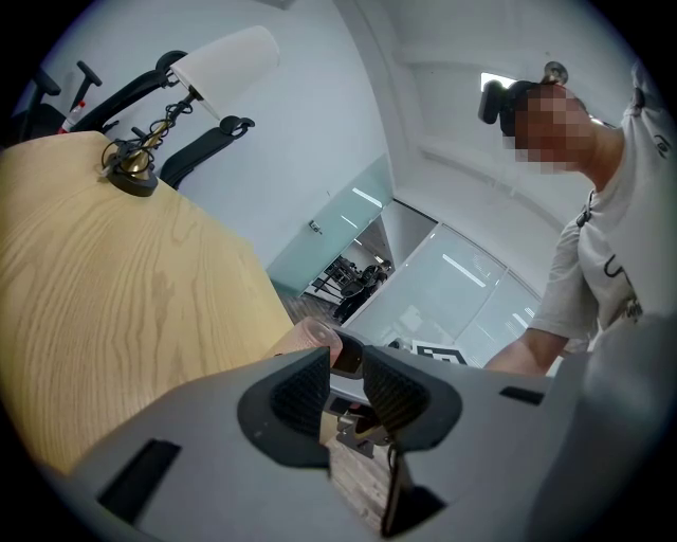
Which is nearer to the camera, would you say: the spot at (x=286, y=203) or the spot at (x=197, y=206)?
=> spot at (x=197, y=206)
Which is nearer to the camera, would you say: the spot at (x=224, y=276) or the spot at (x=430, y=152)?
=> spot at (x=224, y=276)
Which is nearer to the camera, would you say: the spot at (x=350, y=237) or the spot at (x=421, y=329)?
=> spot at (x=421, y=329)
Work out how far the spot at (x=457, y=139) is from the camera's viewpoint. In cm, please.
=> 166
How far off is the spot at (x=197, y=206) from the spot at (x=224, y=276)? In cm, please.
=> 29
